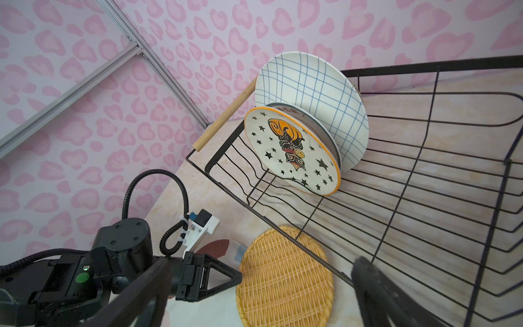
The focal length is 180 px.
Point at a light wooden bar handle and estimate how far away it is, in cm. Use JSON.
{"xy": [213, 128], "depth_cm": 38.4}
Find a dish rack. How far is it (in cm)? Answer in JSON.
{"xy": [423, 209], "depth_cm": 29.7}
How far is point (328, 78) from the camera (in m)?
0.28
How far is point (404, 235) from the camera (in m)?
0.29
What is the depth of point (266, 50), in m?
0.56
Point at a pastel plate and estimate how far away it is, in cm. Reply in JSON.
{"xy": [287, 147], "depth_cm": 35.6}
